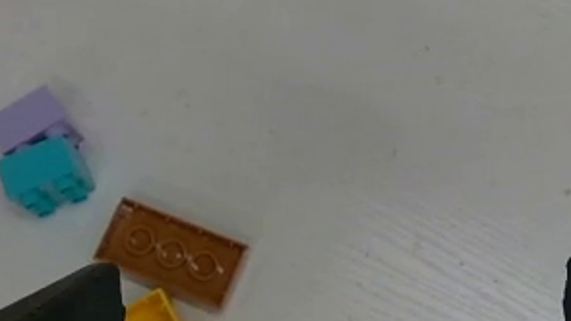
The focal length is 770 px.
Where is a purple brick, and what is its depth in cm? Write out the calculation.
Location: (37, 115)
Edges: (0, 151), (64, 111)
Size in pixels = sqrt((64 - 0)^2 + (151 - 111)^2) = 75 px
Physical size: about 3.3 cm
Distance from the camera = focal length * physical size / size in pixels = 770 * 3.3 / 75 = 33.9 cm
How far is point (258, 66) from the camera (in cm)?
38.9
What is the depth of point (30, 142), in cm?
34.4
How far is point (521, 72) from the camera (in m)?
0.40
